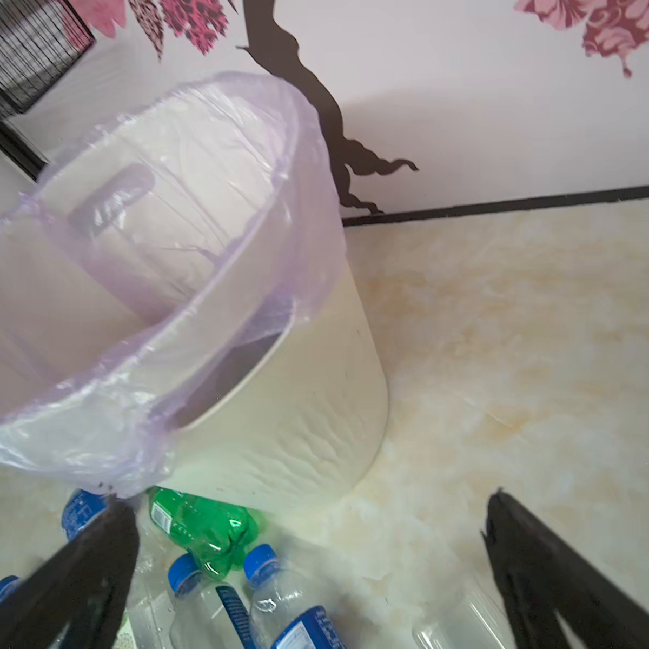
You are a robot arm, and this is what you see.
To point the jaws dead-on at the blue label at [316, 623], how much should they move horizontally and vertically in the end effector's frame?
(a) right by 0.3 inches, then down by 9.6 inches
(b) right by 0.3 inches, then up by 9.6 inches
(a)
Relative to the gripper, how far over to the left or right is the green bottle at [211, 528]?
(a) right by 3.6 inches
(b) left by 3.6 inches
(b)
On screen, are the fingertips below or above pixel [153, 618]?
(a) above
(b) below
(a)
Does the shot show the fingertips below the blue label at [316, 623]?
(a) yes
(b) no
(b)
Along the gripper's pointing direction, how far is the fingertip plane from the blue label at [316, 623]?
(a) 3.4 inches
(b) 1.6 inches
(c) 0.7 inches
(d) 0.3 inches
(a)
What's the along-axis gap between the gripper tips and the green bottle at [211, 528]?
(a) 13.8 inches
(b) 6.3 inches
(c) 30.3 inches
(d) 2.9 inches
(b)
